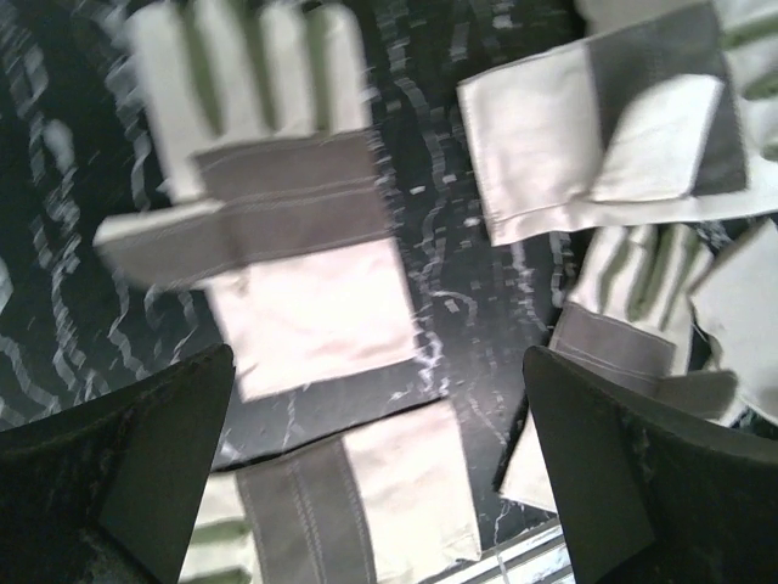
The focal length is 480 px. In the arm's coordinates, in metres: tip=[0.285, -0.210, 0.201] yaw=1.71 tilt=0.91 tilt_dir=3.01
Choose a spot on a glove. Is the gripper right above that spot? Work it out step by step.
Glove: at (276, 228)
Where the gripper would land: (295, 323)
Offset right in the picture: about -0.013 m
Offset up in the picture: about 0.061 m
Picture right, in the arm's axes = (cos(yaw), sin(yaw)) = (cos(1.71), sin(1.71)) = (-0.139, 0.990)
Picture up, in the arm's axes = (-sin(yaw), cos(yaw)) = (-0.990, -0.139)
Move = offset right * picture right + offset up * picture up = -0.013 * (-0.139, 0.990) + 0.061 * (-0.990, -0.139) = (-0.059, -0.021) m
Goal = tip + move = (0.285, -0.210) + (-0.059, -0.021) = (0.226, -0.231) m
Distance to move = sqrt((-0.059)^2 + (-0.021)^2) = 0.063 m
Lined up (within 0.02 m)? 0.063 >= 0.02, so no
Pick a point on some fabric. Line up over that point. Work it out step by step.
Fabric: at (568, 94)
Where the gripper would land: (295, 323)
Offset right in the picture: about 0.189 m
Offset up in the picture: about 0.163 m
Picture right, in the arm's axes = (cos(yaw), sin(yaw)) = (cos(1.71), sin(1.71)) = (-0.139, 0.990)
Picture up, in the arm's axes = (-sin(yaw), cos(yaw)) = (-0.990, -0.139)
Move = offset right * picture right + offset up * picture up = 0.189 * (-0.139, 0.990) + 0.163 * (-0.990, -0.139) = (-0.188, 0.164) m
Goal = tip + move = (0.285, -0.210) + (-0.188, 0.164) = (0.097, -0.046) m
Distance to move = sqrt((-0.188)^2 + 0.164^2) = 0.249 m
Lined up before moving (within 0.02 m)? 0.249 >= 0.02, so no
